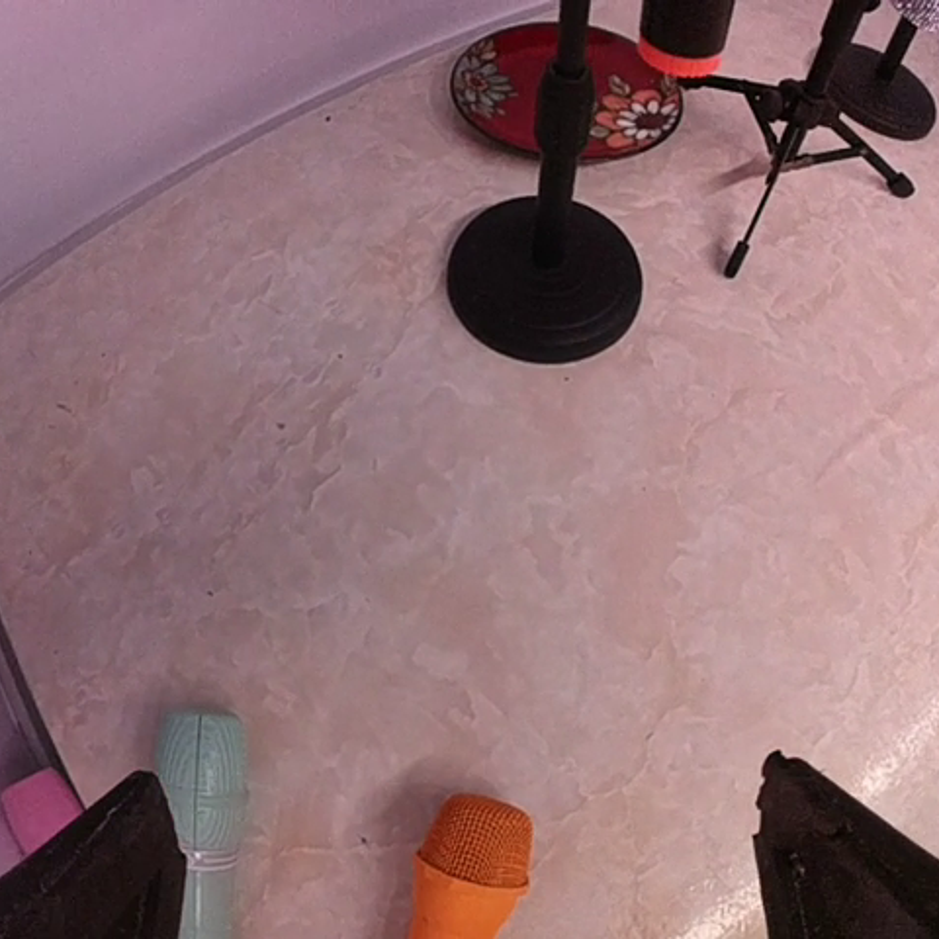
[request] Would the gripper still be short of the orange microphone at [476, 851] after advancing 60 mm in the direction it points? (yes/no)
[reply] Yes.
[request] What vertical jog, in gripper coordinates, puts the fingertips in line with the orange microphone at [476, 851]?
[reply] Down: 152 mm.
